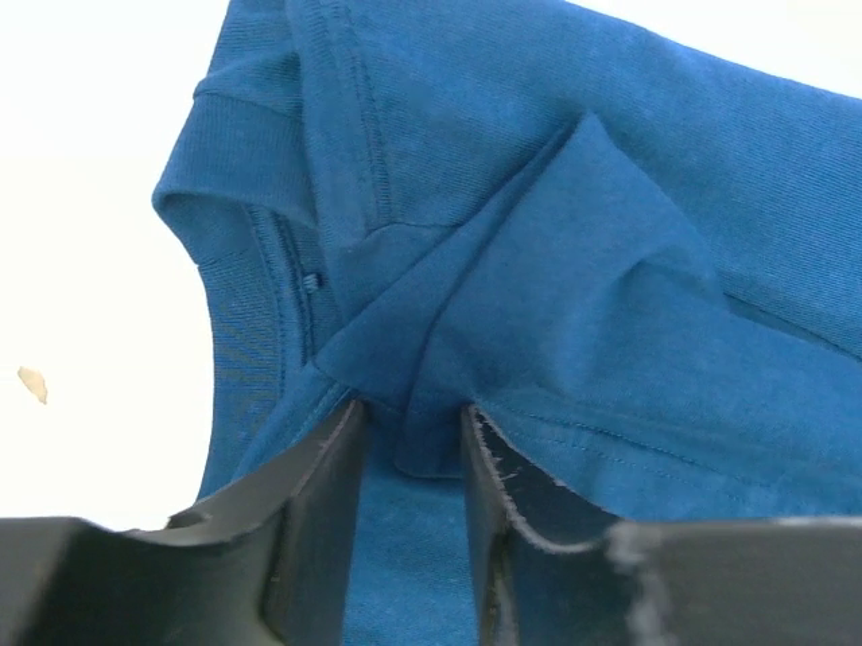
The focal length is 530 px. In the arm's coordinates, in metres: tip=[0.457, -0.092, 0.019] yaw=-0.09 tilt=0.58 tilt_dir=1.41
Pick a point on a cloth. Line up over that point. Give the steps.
Cloth: pixel (414, 417)
Going straight down, the gripper lands at: (410, 413)
Gap right in the image ≈ 0.001 m
Gap up in the image ≈ 0.000 m
Image right, in the arm's axes = (cos(yaw), sin(yaw)) = (cos(-0.09), sin(-0.09)) = (0.996, -0.090)
Image up, in the arm's axes = (-sin(yaw), cos(yaw)) = (0.090, 0.996)
Move = gap right * image right + gap up * image up = 0.001 * (0.996, -0.090) + 0.000 * (0.090, 0.996) = (0.001, 0.000) m
Target = tip + move = (0.457, -0.092) + (0.001, 0.000) = (0.458, -0.092) m
Length of the move = sqrt(0.001^2 + 0.000^2) = 0.001 m
Lined up already (within 0.02 m)? 0.001 < 0.02, so yes
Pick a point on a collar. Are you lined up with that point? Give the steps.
Collar: pixel (249, 269)
Going straight down, the gripper lands at: (410, 413)
Gap right in the image ≈ -0.042 m
Gap up in the image ≈ 0.040 m
Image right, in the arm's axes = (cos(yaw), sin(yaw)) = (cos(-0.09), sin(-0.09)) = (0.996, -0.090)
Image up, in the arm's axes = (-sin(yaw), cos(yaw)) = (0.090, 0.996)
Move = gap right * image right + gap up * image up = -0.042 * (0.996, -0.090) + 0.040 * (0.090, 0.996) = (-0.038, 0.044) m
Target = tip + move = (0.457, -0.092) + (-0.038, 0.044) = (0.419, -0.048) m
Length of the move = sqrt((-0.038)^2 + 0.044^2) = 0.058 m
Lined up (within 0.02 m)? 0.058 >= 0.02, so no
